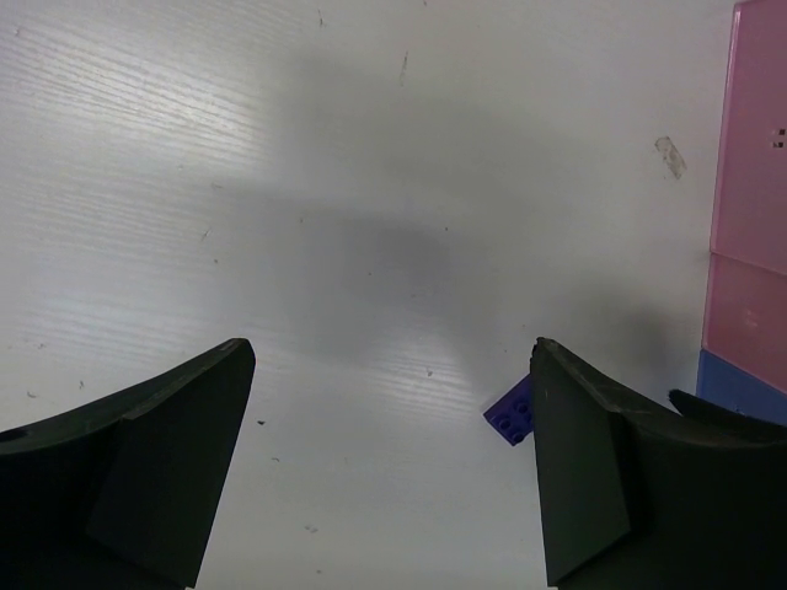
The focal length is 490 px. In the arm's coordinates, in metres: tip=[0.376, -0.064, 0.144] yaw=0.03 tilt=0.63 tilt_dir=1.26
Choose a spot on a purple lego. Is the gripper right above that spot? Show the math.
Purple lego: pixel (507, 414)
Spot straight below the gripper: (329, 261)
Gap right in the image ≈ 0.114 m
Gap up in the image ≈ -0.107 m
Image right, in the arm's axes = (cos(yaw), sin(yaw)) = (cos(0.03), sin(0.03)) = (1.000, 0.030)
Image up, in the arm's axes = (-sin(yaw), cos(yaw)) = (-0.030, 1.000)
Move = gap right · image right + gap up · image up = 0.114 · (1.000, 0.030) + (-0.107) · (-0.030, 1.000) = (0.117, -0.104) m
New position = tip + move = (0.376, -0.064) + (0.117, -0.104) = (0.493, -0.168) m
Length of the move = √(0.117² + (-0.104)²) = 0.157 m
Lined up (within 0.02 m)? 0.157 ≥ 0.02, so no
